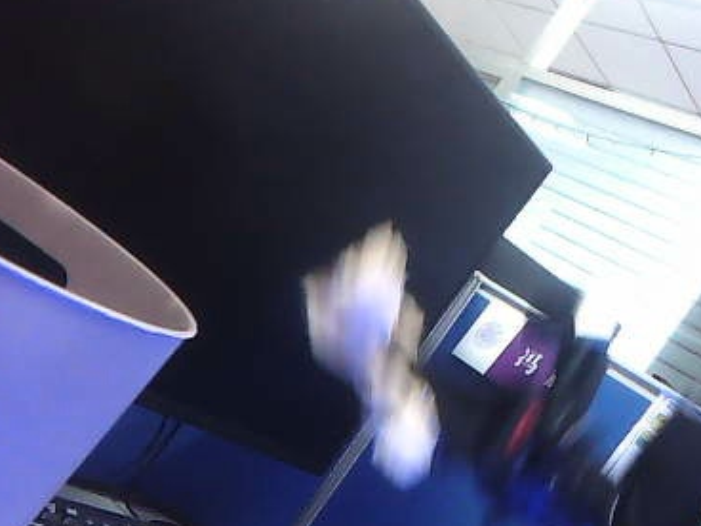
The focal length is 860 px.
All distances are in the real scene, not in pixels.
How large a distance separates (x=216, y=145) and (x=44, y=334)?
363 mm

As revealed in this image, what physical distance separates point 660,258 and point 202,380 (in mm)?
1898

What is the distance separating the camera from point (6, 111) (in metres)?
0.494

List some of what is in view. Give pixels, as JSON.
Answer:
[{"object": "tan paper ball", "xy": [372, 351]}]

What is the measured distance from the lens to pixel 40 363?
8.89 inches

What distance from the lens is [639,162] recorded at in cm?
246.8

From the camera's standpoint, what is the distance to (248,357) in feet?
2.217

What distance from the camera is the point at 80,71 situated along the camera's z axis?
1.661 ft

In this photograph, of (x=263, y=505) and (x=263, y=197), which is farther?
(x=263, y=505)

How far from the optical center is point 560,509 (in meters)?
0.449

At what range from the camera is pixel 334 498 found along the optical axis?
1.036 meters

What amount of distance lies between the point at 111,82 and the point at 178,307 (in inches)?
9.56

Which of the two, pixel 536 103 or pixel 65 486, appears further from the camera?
pixel 536 103

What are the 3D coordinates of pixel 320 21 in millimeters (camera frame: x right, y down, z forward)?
(-19, -154, 568)

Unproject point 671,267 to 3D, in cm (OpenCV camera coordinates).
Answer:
(85.7, 1.2, 227.6)

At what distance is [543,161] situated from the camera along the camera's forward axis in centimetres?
76.0

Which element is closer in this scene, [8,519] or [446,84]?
[8,519]

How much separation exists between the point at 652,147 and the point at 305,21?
2.115 metres
